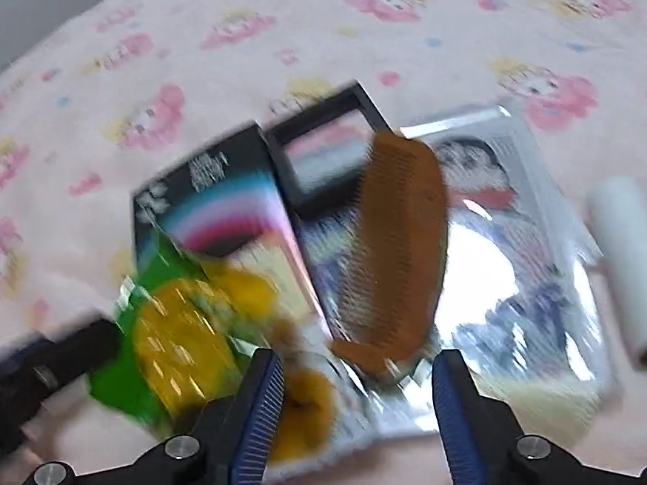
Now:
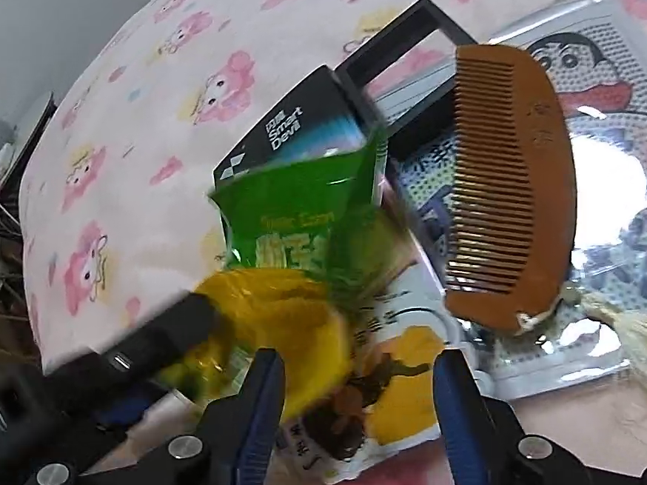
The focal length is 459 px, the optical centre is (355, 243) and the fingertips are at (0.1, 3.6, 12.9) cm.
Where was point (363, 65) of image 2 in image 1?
[287, 129]
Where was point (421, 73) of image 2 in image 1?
[335, 146]
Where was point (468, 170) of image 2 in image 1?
[362, 240]
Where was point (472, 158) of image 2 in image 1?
[367, 229]
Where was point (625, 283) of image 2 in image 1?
[486, 353]
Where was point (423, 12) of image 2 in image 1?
[350, 93]
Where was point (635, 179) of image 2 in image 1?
[504, 269]
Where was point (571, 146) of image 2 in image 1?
[449, 233]
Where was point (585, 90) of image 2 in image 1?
[474, 188]
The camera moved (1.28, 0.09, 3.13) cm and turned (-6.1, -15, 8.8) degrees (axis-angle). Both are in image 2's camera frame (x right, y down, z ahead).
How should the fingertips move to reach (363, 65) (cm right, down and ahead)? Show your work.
Match in image 1: (287, 129)
Lens distortion: too large to triangulate
Depth by eye ~ 23.6 cm
Right of the camera ~ 0.4 cm
Down from the camera ~ -9.6 cm
Offset = (right, down, depth) - fingertips = (0.4, -9.6, 23.6) - (0.1, 3.6, 12.9) = (0.3, -13.2, 10.7) cm
Between the fingers? no
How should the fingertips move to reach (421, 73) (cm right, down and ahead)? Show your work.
Match in image 1: (335, 146)
Lens distortion: too large to triangulate
Depth by eye ~ 22.0 cm
Right of the camera ~ 3.3 cm
Down from the camera ~ -8.6 cm
Offset = (right, down, depth) - fingertips = (3.3, -8.6, 22.0) - (0.1, 3.6, 12.9) = (3.2, -12.2, 9.1) cm
Between the fingers? no
